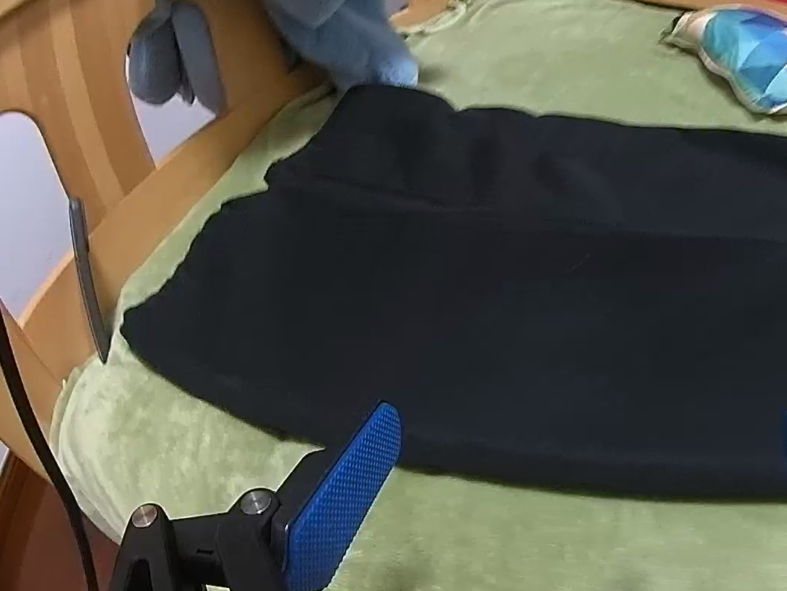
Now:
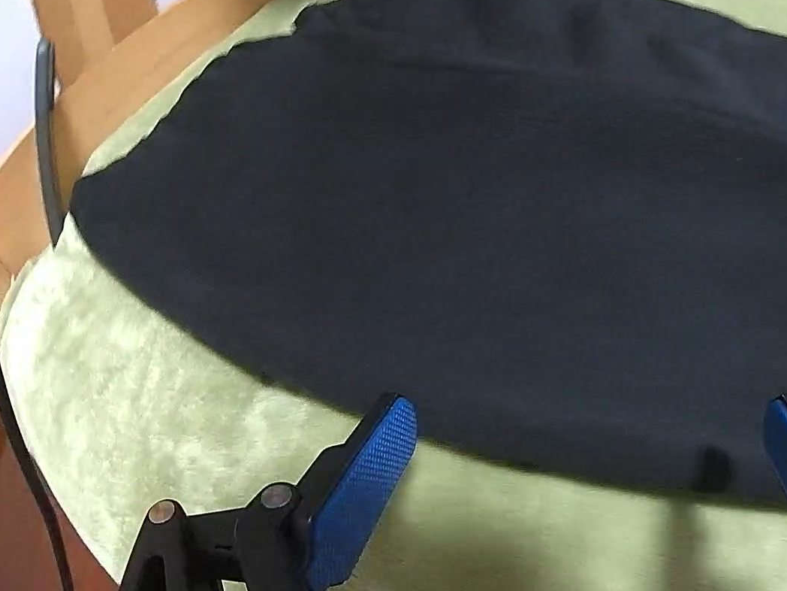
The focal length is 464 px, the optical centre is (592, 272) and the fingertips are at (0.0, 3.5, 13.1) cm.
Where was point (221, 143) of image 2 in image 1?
[229, 282]
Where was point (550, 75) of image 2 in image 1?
[452, 213]
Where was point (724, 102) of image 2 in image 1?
[588, 210]
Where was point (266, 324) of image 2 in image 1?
[279, 402]
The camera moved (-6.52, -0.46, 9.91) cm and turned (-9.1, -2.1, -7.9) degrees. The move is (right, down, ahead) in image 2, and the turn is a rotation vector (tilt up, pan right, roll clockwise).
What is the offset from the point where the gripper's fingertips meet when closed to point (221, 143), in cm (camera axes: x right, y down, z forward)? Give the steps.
In image 1: (229, 282)
Lens distortion: too large to triangulate
Depth by eye ≈ 18.4 cm
Right of the camera ≈ -20.1 cm
Down from the camera ≈ -7.0 cm
Offset = (right, down, depth) − fingertips = (-20.1, -7.0, 18.4) − (0.0, 3.5, 13.1) = (-20.1, -10.5, 5.3) cm
Would closing now pinch that exact spot? no
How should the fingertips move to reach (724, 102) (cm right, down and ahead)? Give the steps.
In image 1: (588, 210)
Lens distortion: too large to triangulate
Depth by eye ≈ 29.2 cm
Right of the camera ≈ 9.0 cm
Down from the camera ≈ -11.6 cm
Offset = (right, down, depth) − fingertips = (9.0, -11.6, 29.2) − (0.0, 3.5, 13.1) = (9.0, -15.1, 16.1) cm
Would closing now pinch that exact spot? no
